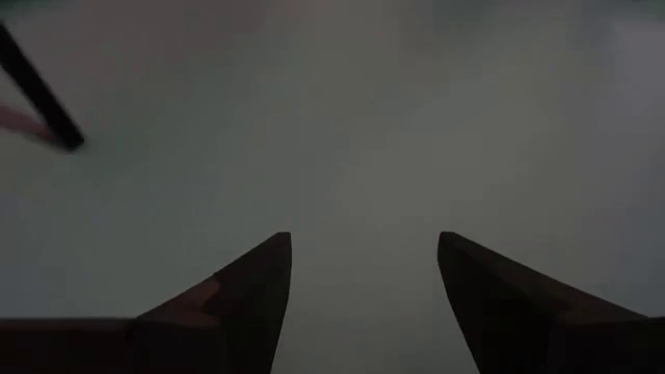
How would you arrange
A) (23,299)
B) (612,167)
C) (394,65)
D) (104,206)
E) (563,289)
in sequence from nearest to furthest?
(563,289) → (23,299) → (104,206) → (612,167) → (394,65)

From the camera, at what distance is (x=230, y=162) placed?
0.18 metres

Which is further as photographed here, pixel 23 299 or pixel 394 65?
pixel 394 65

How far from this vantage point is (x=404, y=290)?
14.4 cm

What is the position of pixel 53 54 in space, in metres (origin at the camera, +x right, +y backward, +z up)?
(-0.205, -0.242, 0.099)

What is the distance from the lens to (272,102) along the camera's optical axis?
22.0 centimetres

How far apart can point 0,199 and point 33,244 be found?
1.45 inches

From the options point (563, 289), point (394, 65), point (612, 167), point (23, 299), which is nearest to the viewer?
point (563, 289)

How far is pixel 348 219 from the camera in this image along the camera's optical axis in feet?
0.54

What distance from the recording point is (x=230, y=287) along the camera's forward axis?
6.9cm

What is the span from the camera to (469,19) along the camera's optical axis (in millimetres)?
309

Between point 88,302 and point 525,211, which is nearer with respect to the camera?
point 88,302

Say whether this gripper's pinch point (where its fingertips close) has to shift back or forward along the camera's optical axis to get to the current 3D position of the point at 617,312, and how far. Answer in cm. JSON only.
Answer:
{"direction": "back", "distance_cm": 5.3}

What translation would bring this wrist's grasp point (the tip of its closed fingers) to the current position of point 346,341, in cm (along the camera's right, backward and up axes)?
(-0.6, -2.0, -3.9)

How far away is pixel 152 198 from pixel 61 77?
13.7cm

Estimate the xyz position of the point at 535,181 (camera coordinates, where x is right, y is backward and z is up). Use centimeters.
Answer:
(11.2, -18.8, 0.5)

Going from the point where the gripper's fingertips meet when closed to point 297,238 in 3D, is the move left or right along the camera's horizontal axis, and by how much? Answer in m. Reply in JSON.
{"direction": "left", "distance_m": 0.028}

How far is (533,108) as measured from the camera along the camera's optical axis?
0.23m

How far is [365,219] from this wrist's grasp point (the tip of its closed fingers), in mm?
57

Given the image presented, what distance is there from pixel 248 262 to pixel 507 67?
263mm

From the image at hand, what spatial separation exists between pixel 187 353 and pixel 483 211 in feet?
0.52

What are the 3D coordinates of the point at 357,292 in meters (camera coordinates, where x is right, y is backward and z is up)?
(0.010, -0.143, -0.043)

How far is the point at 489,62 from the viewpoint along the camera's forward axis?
0.26m

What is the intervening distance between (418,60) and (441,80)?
28 mm

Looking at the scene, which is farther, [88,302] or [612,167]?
[612,167]

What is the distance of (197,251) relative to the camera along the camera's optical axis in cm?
15.0

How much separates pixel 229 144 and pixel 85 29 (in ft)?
0.61
